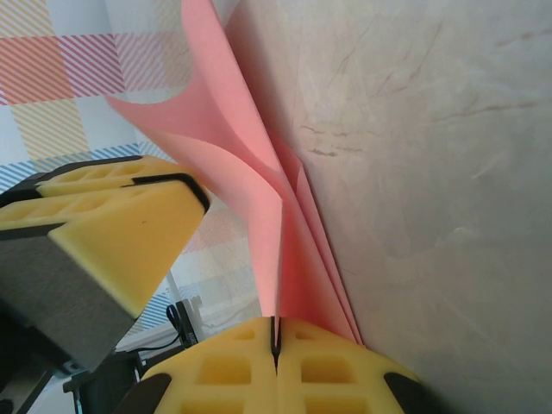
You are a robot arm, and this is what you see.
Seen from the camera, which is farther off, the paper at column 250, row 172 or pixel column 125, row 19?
pixel column 125, row 19
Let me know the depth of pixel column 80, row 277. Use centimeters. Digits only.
9.5
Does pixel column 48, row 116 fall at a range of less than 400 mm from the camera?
No.
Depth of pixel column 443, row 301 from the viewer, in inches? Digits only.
2.0
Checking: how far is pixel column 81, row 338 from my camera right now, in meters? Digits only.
0.107
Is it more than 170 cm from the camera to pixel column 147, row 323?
No.
